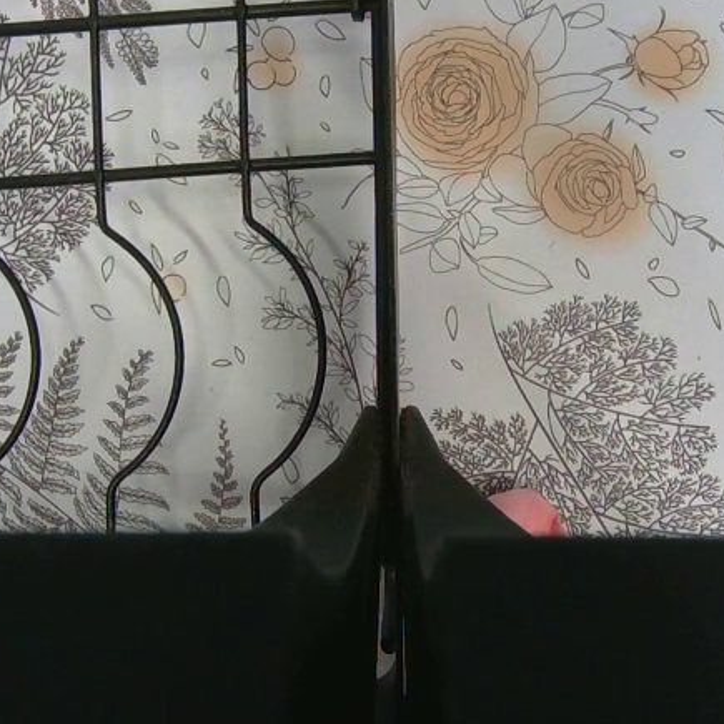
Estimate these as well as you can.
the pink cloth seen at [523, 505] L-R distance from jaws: Right by 32 mm
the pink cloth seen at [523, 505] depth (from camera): 164 mm
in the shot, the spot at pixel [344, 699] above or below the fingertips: Below
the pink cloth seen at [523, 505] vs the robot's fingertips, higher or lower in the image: Lower
